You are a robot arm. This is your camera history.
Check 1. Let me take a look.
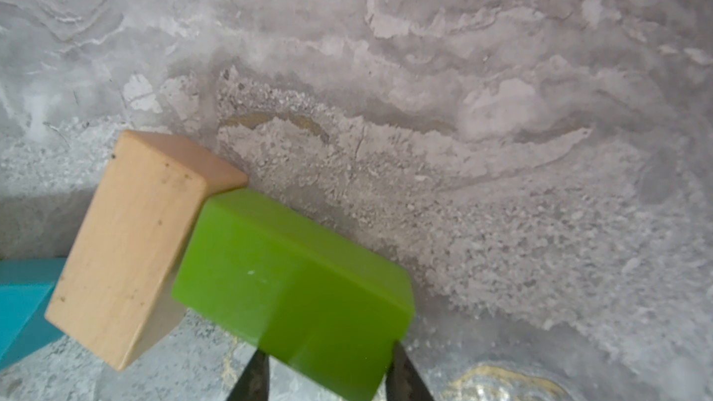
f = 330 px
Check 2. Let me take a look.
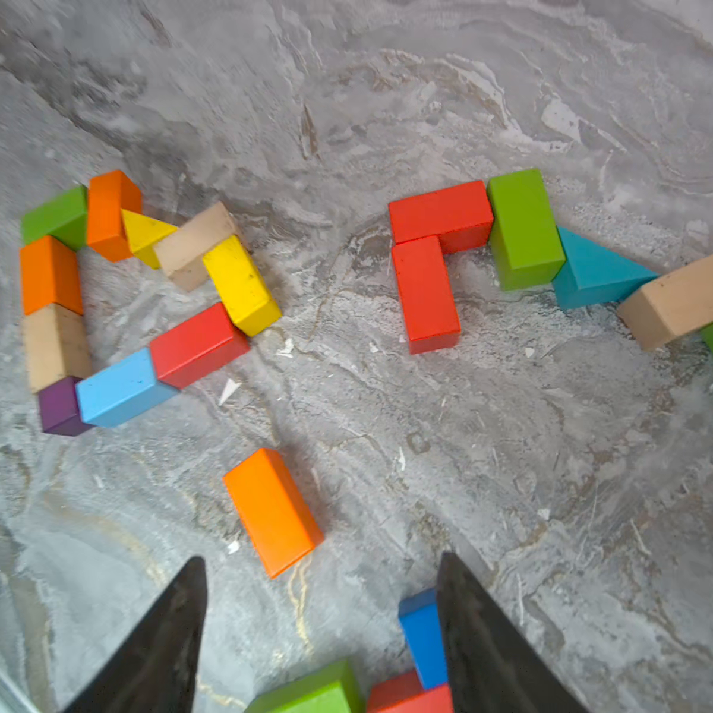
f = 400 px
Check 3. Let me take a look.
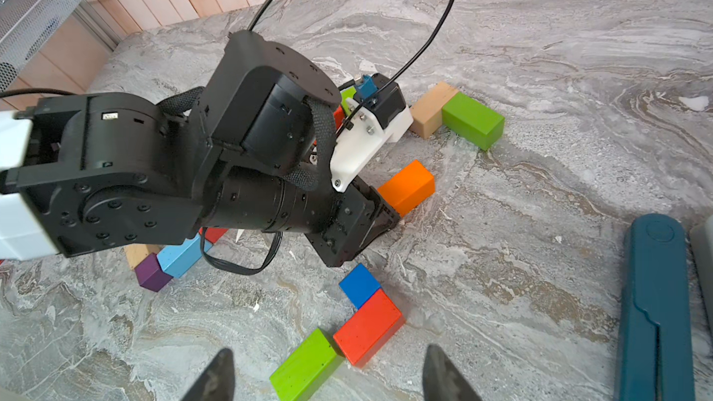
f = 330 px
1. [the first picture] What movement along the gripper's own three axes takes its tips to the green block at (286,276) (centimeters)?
1.2 centimeters to the left, 2.9 centimeters up, 0.3 centimeters forward
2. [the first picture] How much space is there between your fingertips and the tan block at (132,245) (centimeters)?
6.5 centimeters
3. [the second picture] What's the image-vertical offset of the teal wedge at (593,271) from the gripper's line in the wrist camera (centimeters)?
2.7 centimeters up
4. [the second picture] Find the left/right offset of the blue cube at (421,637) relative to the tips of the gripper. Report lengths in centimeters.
4.5 centimeters to the right
